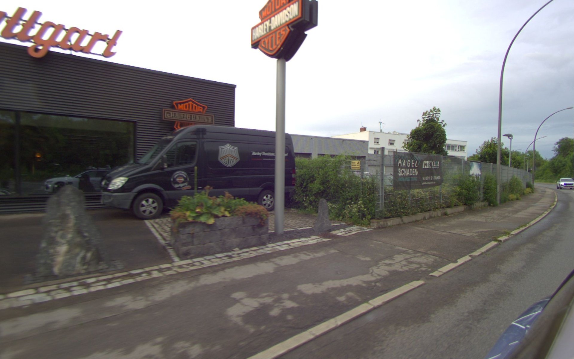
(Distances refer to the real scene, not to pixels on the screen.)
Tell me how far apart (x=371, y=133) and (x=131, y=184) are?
60.5 m

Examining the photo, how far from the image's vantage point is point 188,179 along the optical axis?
8222 millimetres

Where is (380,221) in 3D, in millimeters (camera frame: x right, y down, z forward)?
(2530, 1141, 7750)

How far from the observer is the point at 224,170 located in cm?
883

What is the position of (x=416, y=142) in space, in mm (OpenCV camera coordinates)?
(7582, -1858, 16897)

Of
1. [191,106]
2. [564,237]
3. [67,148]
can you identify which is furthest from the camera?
[67,148]

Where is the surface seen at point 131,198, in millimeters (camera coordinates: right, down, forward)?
(-4005, 578, 7829)

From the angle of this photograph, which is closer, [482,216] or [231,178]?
[231,178]

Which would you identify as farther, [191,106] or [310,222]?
[191,106]

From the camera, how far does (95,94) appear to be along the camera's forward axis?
29.2ft

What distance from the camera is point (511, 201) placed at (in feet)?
56.6

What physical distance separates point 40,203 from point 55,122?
3.61 meters

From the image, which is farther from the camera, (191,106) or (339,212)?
(191,106)

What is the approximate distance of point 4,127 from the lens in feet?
39.8

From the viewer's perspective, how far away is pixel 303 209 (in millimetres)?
10084

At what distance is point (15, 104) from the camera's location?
790 centimetres

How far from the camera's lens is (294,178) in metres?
10.5

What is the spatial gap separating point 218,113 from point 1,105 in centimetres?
590

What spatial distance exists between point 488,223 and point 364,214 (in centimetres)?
407

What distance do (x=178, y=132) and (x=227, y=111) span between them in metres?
3.15

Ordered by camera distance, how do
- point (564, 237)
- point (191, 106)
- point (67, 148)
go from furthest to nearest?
point (67, 148) → point (191, 106) → point (564, 237)

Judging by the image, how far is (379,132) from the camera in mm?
64022

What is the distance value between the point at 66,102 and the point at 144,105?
6.72 feet
